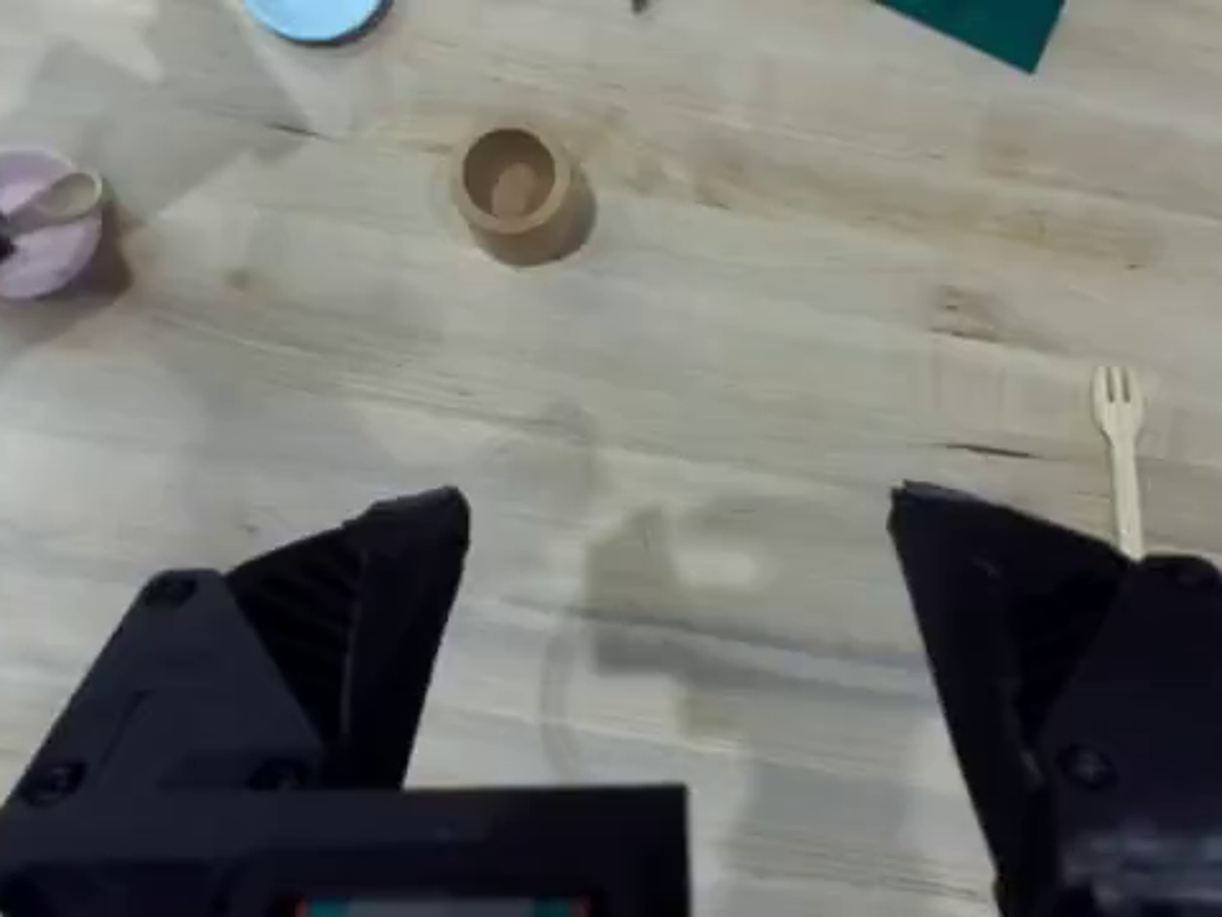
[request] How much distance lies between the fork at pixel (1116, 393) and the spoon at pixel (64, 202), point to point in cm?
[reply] 55.4
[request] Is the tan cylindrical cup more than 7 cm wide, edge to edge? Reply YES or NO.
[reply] NO
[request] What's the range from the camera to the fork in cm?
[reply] 49.7
